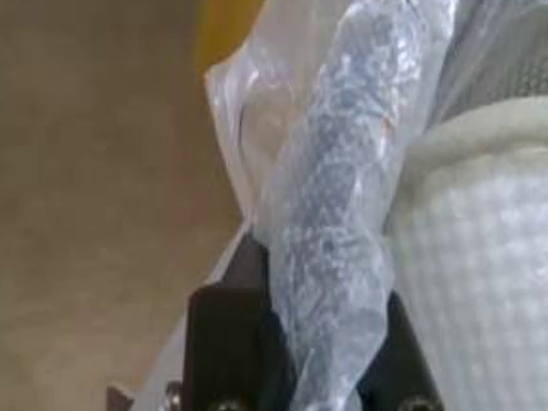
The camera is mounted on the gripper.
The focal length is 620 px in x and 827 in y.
How far is the point at (537, 388) away from the point at (420, 226)? Measure in centimeters.
Answer: 4.3 cm
Distance of the point at (26, 410) relative to the point at (15, 374)? Measure in centimeters.
Answer: 3.0 cm
is the point at (537, 388) closer than 34 cm to the camera
Answer: Yes
Of the point at (420, 226) and the point at (15, 374), which one is farther from the camera?
Answer: The point at (15, 374)
Estimate depth: the point at (26, 410). Measure in centimeters.
Answer: 48.7 cm
Say whether the point at (52, 128) is located less than 40 cm from the camera that shot this.
Answer: No
how much further back is the point at (164, 151) compared to the point at (490, 171)
Measure in centimeters.
Answer: 56.7 cm
dist the point at (490, 171) to the point at (164, 151)? Measure in centimeters.
Answer: 60.0 cm
